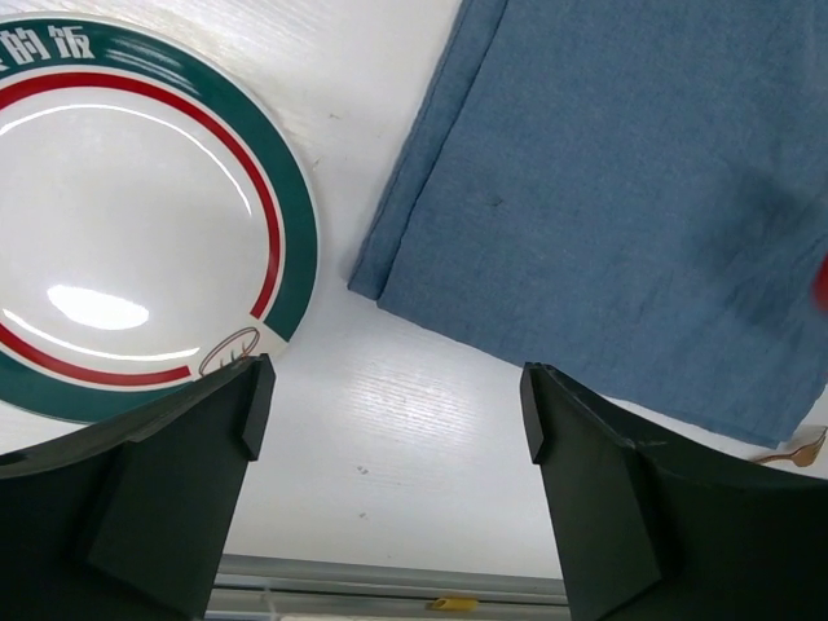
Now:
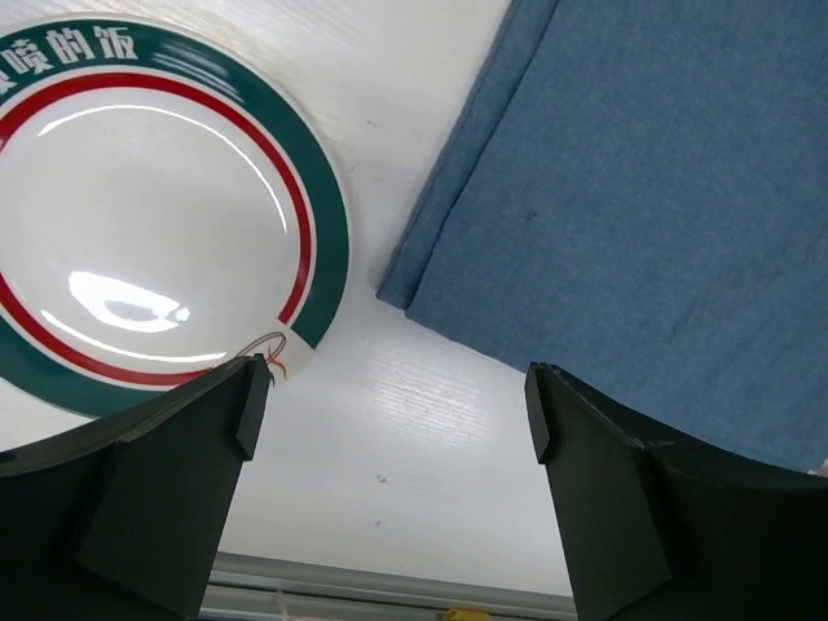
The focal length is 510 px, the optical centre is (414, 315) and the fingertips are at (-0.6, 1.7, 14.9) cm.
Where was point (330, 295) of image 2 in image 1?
[301, 288]
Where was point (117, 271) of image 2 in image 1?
[84, 272]
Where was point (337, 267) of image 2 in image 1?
[306, 260]
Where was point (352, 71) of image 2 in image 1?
[312, 66]
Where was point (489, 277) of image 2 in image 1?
[459, 265]
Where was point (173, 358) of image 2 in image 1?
[145, 357]
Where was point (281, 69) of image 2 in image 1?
[241, 65]
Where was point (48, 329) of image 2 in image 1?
[14, 332]
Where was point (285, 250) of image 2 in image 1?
[254, 245]
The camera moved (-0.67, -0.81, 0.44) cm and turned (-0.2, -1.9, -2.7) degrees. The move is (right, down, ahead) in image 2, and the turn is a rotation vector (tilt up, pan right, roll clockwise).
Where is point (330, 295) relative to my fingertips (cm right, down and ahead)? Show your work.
Same point in image 1: (301, 288)
Lens distortion: small, but there's too little parallax to triangulate reliably
Estimated depth ≈ 28.1 cm
Right of the camera = (x - centre x) * depth / focal length = (330 - 414) * 28.1 / 510 = -4.6 cm
Down from the camera = (y - centre y) * depth / focal length = (295 - 315) * 28.1 / 510 = -1.1 cm
From the fingertips = (right, down, depth) - fingertips = (-4.6, -1.1, 28.1) - (-0.6, 1.7, 14.9) = (-4.0, -2.8, 13.2) cm
Is that point where the fingertips would close? no
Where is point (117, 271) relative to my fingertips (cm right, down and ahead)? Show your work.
Same point in image 1: (84, 272)
Lens distortion: small
Without the rotation = (84, 272) rotated by (0.2, 1.9, 2.7) degrees = (110, 256)
Shift in y = 256 - 271 = -15 px
Pixels from centre = 256 - 315 = -59 px
Depth = (focal length * move down - pixels from centre * move ahead) / shift = (510 * (-0.81) - (-59) * 0.44) / (-15) = (-413.1 - (-25.96)) / (-15) = -387.14 / (-15) = 25.8 cm
Right of the camera ≈ -15.2 cm
Down from the camera ≈ -2.3 cm
From the fingertips = (right, down, depth) - fingertips = (-15.2, -2.3, 25.8) - (-0.6, 1.7, 14.9) = (-14.6, -4.0, 10.9) cm
Is that point where the fingertips would close? no
